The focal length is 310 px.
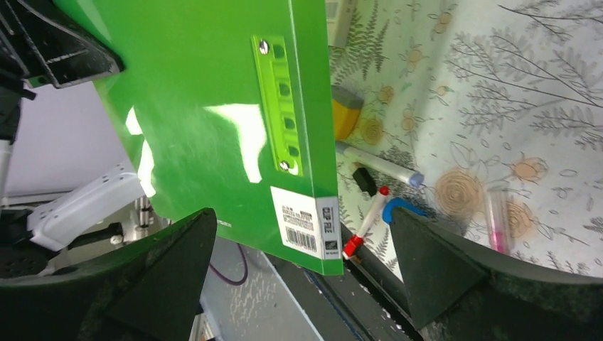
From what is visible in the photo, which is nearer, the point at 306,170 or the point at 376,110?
the point at 306,170

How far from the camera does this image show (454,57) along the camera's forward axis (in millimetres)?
248

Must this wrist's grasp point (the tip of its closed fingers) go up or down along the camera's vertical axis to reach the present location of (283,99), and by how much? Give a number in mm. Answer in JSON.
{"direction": "up", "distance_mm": 64}

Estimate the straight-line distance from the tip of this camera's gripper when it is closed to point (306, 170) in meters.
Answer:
0.062

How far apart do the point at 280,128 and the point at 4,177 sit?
1.345 feet

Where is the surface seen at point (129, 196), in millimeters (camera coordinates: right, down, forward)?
(-283, 36, 495)

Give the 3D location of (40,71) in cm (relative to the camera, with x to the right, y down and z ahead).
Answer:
(-24.4, -9.5, 28.2)

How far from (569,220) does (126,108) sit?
0.367m

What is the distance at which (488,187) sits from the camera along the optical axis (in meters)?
0.236

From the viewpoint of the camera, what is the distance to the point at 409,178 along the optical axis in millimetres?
277

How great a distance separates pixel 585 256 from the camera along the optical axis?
19.3 cm

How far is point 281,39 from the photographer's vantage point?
0.166 meters

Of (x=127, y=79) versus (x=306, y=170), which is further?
(x=127, y=79)

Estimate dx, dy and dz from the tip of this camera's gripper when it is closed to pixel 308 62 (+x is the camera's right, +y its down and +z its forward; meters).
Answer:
(0.003, -0.080, 0.021)

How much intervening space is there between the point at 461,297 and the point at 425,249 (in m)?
0.025

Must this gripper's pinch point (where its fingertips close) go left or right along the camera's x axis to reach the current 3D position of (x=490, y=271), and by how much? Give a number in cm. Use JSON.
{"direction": "right", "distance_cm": 4.3}

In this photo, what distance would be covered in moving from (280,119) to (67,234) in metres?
0.469

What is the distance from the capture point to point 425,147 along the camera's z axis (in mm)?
275

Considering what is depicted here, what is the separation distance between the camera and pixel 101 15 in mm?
243

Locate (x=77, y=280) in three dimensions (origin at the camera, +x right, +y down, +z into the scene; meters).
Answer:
(-0.045, 0.021, 0.060)

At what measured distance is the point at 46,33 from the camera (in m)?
0.268

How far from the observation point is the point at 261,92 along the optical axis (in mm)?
195

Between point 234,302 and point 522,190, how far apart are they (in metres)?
0.587

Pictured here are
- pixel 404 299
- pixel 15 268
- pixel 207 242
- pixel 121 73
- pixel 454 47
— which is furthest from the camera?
pixel 15 268

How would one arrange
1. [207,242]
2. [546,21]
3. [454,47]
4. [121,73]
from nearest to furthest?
[207,242] → [546,21] → [454,47] → [121,73]

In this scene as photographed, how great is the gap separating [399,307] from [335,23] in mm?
307
